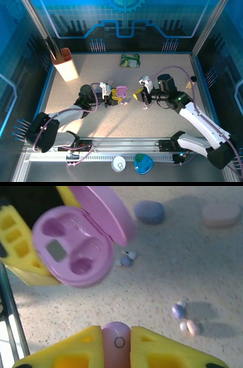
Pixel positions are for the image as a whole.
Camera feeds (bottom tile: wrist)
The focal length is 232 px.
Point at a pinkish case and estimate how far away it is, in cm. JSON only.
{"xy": [222, 214], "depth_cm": 37.9}
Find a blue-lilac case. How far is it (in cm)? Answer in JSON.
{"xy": [149, 212], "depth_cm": 42.9}
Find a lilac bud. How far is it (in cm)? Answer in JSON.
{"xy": [179, 310], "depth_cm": 32.6}
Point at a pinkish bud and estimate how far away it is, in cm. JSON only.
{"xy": [191, 328], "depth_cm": 30.8}
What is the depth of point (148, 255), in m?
0.408
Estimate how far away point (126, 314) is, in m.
0.361
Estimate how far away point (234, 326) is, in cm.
30.6
